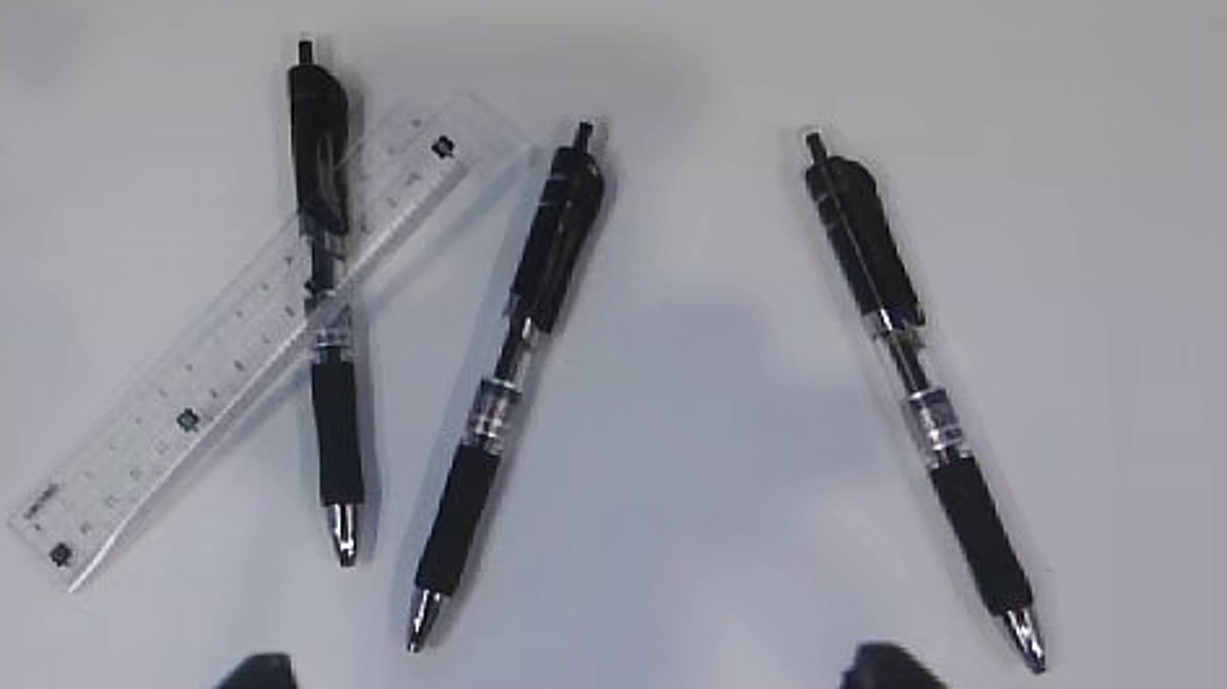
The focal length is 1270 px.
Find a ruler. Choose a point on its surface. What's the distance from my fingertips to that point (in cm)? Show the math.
Where the fingertips would meet: pixel (559, 686), depth ≈ 12.1 cm
Ruler: pixel (240, 349), depth ≈ 34.4 cm
Forward = object depth - fingertip depth = 34.4 - 12.1 = 22.3 cm
Right of the fingertips ≈ -8.8 cm
Down from the fingertips ≈ -4.4 cm
Total distance = √(forward² + right² + down²) = √(22.3² + (-8.8)² + (-4.4)²) = 24.4 cm
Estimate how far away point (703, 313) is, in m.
0.338
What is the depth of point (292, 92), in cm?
35.3
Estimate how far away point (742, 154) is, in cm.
34.5
